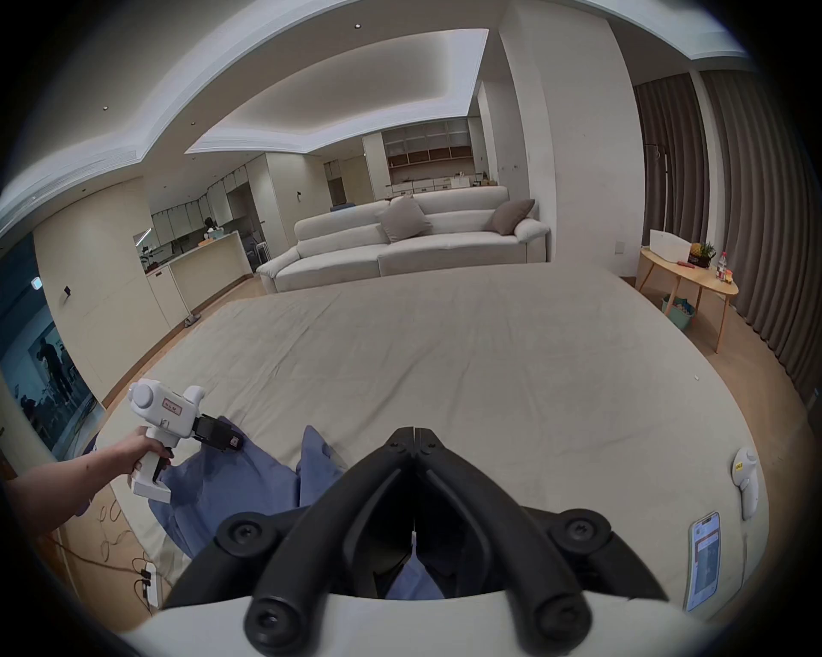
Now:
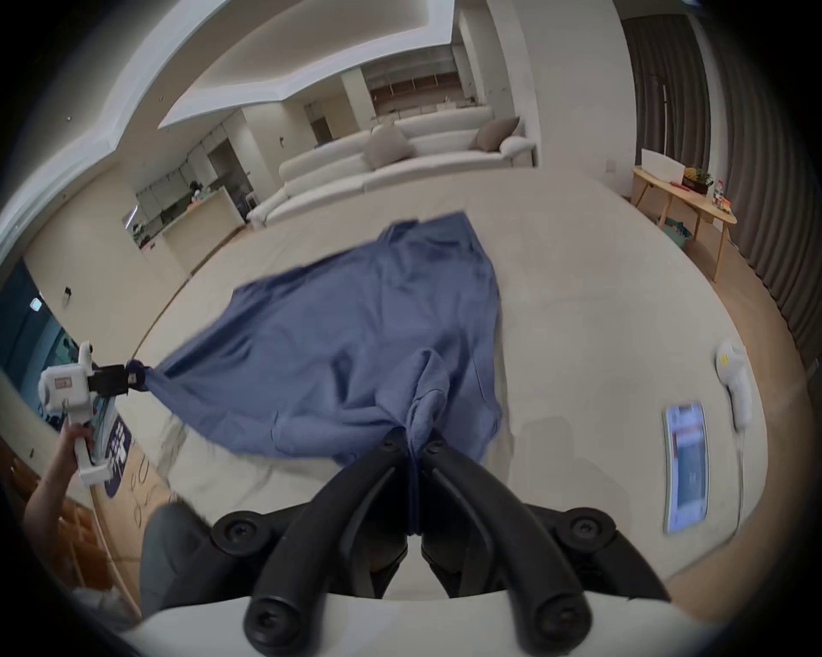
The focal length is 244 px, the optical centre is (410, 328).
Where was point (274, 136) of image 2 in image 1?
[292, 189]
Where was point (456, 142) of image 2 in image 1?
[471, 221]
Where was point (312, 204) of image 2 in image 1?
[324, 270]
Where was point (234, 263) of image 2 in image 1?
[244, 331]
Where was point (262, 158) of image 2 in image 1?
[278, 209]
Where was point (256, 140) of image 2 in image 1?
[275, 190]
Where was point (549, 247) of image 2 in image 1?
[598, 378]
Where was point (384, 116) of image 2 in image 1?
[398, 185]
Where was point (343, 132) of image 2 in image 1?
[360, 197]
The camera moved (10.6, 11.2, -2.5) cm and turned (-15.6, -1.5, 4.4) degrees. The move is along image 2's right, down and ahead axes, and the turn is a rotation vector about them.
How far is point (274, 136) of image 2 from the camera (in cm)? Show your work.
Match in image 1: (292, 189)
Lens distortion: too large to triangulate
Depth ≈ 364.5 cm
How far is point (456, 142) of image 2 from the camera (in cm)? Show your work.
Match in image 1: (471, 221)
Lens distortion: too large to triangulate
Depth ≈ 170.7 cm
